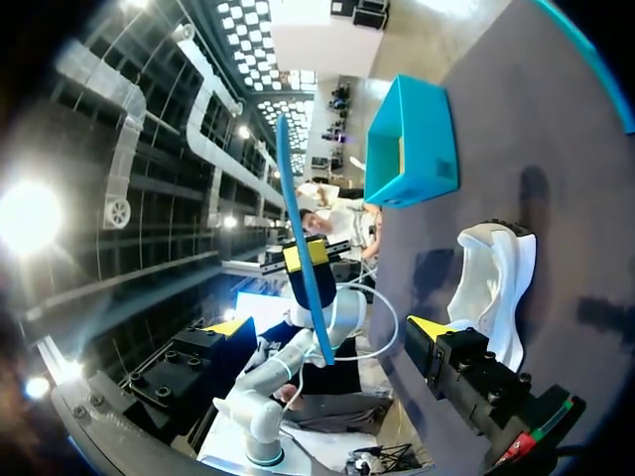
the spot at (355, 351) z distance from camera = 102.7 cm
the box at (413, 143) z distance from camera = 38.0 cm
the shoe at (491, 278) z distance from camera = 24.2 cm
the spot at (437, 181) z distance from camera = 39.0 cm
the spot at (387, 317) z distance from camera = 78.1 cm
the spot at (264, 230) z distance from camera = 799.0 cm
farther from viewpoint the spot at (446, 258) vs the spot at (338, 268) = the spot at (338, 268)
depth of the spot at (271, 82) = 544.8 cm
